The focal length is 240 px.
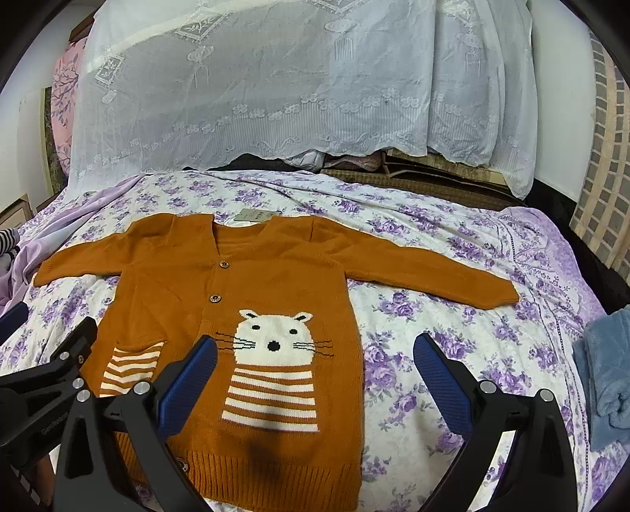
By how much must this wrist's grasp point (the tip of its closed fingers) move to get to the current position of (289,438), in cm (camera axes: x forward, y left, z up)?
(1.1, 2.1, -8.4)

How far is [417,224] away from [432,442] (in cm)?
37.2

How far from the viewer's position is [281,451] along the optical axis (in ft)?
0.43

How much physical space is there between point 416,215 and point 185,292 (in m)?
0.41

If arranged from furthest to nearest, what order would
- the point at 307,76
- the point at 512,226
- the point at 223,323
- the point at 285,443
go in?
the point at 307,76, the point at 512,226, the point at 223,323, the point at 285,443

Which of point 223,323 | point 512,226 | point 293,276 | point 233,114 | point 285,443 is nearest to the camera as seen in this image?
point 285,443

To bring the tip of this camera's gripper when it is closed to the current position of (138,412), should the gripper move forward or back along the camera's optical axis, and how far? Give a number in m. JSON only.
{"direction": "back", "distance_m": 0.080}

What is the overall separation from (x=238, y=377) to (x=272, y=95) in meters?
0.73

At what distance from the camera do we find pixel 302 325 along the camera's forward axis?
0.23 meters

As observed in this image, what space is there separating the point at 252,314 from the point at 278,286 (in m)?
0.05

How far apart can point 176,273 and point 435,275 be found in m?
0.35

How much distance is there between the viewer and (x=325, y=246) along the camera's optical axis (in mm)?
350

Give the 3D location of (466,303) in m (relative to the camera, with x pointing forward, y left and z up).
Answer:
(0.279, -0.199, -0.046)

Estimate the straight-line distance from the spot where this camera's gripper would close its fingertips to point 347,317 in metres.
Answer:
0.12

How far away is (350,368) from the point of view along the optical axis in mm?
198

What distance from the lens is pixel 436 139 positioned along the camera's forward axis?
0.55 m

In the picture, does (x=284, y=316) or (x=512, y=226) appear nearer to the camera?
(x=284, y=316)

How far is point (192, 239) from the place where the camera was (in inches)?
13.66

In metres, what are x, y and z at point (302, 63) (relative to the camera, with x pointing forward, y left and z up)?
(0.508, 0.041, 0.584)

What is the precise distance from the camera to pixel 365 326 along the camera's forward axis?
244 millimetres

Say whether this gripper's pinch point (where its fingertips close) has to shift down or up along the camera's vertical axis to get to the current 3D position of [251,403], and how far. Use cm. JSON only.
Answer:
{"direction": "down", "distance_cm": 6.5}

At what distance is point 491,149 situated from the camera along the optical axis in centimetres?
54.0

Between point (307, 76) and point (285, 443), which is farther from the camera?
point (307, 76)

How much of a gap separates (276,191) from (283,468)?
52.0 cm

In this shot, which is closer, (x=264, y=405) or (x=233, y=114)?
(x=264, y=405)

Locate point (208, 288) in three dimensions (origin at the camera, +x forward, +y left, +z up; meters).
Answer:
(0.266, 0.128, -0.023)

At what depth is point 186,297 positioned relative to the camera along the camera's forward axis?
249 mm
